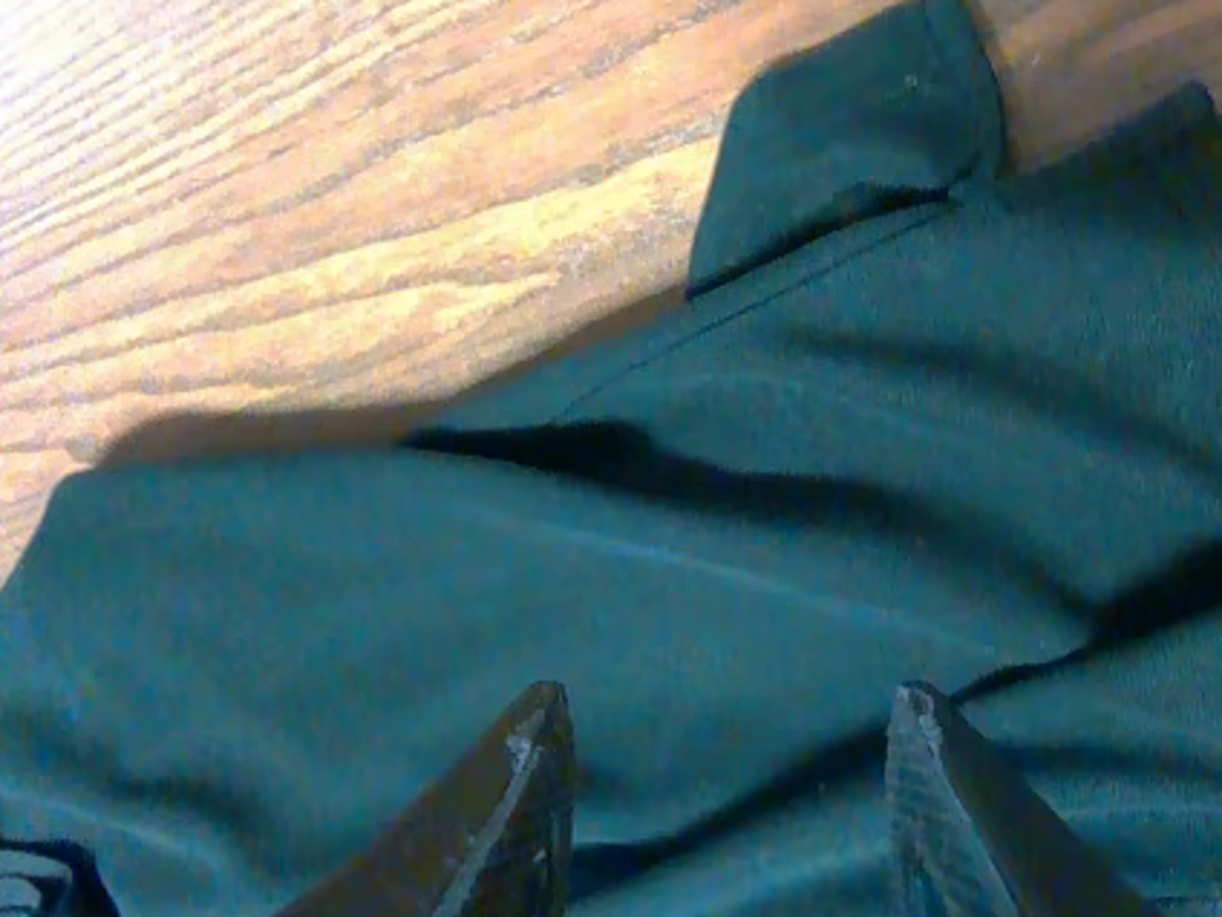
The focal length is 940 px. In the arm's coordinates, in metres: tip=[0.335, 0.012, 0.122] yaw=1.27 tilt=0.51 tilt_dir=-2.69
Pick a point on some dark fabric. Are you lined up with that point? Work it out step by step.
Dark fabric: pixel (1013, 457)
Going straight down, the gripper lands at: (934, 534)
Offset right in the picture: about 0.017 m
Offset up in the picture: about 0.018 m
Picture right, in the arm's axes = (cos(yaw), sin(yaw)) = (cos(1.27), sin(1.27)) = (0.296, 0.955)
Picture up, in the arm's axes = (-sin(yaw), cos(yaw)) = (-0.955, 0.296)
Move = offset right * picture right + offset up * picture up = 0.017 * (0.296, 0.955) + 0.018 * (-0.955, 0.296) = (-0.012, 0.022) m
Goal = tip + move = (0.335, 0.012) + (-0.012, 0.022) = (0.323, 0.034) m
Distance to move = sqrt((-0.012)^2 + 0.022^2) = 0.025 m
Lined up (within 0.02 m)? 0.025 >= 0.02, so no
